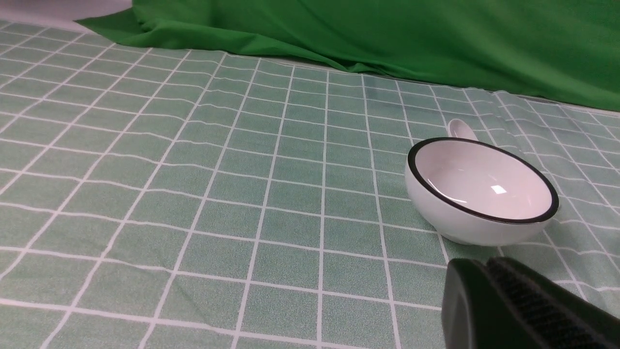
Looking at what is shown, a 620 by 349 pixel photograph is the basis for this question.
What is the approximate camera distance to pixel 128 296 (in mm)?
271

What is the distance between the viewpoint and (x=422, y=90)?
60.7cm

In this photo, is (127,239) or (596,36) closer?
(127,239)

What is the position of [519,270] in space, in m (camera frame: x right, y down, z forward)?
(0.050, 0.022, 0.105)

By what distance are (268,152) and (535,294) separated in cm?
34.8

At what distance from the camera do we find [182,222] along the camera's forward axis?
33.1cm

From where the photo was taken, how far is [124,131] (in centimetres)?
42.4

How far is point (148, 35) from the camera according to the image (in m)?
0.594

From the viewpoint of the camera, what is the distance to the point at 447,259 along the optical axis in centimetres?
33.9

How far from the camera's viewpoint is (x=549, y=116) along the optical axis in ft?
1.967

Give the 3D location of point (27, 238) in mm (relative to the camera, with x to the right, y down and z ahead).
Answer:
(-192, 40, 298)

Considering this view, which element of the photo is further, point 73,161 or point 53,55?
point 53,55

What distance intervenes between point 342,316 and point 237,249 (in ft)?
0.293

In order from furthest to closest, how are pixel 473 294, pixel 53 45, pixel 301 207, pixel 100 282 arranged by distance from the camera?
pixel 53 45
pixel 301 207
pixel 100 282
pixel 473 294

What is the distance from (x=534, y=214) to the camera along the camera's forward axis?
33.0 cm

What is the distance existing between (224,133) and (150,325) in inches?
9.08

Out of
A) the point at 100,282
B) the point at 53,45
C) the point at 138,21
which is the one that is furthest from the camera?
the point at 138,21

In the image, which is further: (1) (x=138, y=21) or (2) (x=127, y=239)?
(1) (x=138, y=21)

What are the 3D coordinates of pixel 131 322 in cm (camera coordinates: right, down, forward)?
(-10.5, 8.4, 25.7)

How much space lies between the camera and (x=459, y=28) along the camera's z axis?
0.598 metres

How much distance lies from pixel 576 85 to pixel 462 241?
447mm

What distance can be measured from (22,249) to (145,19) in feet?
1.394

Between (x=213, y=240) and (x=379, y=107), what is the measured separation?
305 millimetres
